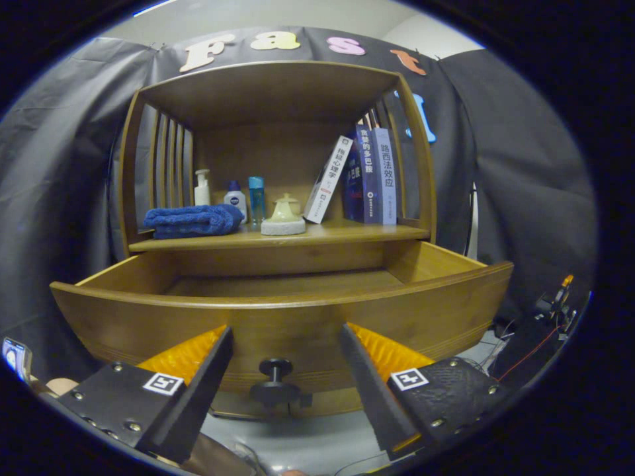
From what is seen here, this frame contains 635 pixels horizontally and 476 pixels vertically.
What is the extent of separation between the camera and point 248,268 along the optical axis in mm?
440

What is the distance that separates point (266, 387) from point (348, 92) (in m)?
0.614

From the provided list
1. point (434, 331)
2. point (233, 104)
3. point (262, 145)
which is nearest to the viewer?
point (434, 331)

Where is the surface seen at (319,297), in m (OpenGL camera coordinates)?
(0.002, -0.046, -0.144)

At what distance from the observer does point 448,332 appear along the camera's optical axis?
0.547ft

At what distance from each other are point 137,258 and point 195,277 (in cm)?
17.1

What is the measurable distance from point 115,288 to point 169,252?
195mm

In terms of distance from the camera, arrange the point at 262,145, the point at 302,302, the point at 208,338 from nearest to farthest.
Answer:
the point at 208,338 < the point at 302,302 < the point at 262,145

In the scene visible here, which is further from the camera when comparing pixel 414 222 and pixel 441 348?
pixel 414 222

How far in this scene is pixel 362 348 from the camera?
10.4cm

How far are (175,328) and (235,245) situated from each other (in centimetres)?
19.1

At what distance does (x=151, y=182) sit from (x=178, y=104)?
0.246 metres

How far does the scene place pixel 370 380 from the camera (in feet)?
0.253

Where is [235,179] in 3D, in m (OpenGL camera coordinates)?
(-0.243, 0.208, -0.604)

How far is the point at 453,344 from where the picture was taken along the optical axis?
0.172 m

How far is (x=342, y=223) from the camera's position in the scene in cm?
50.7

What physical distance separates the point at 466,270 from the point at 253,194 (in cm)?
50.4

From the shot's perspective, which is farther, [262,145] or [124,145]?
[262,145]

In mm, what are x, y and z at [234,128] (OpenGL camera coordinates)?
(-249, 408, -573)

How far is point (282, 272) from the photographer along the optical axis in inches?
17.96

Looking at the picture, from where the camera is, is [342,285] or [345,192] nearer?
[342,285]

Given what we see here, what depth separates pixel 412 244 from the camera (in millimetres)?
370

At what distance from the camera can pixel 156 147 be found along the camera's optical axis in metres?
0.338
